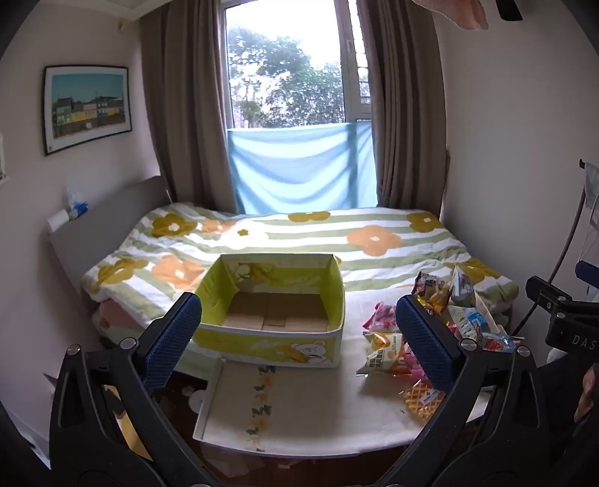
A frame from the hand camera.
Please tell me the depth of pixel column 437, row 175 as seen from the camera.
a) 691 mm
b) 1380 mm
b)
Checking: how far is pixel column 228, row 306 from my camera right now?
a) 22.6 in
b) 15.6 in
a)
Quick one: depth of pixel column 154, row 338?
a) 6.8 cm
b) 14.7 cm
a)
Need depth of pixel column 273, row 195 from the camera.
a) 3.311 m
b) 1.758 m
b)
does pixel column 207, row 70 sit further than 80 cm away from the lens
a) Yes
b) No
a)
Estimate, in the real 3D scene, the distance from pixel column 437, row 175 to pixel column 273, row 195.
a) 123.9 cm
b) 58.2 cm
a)
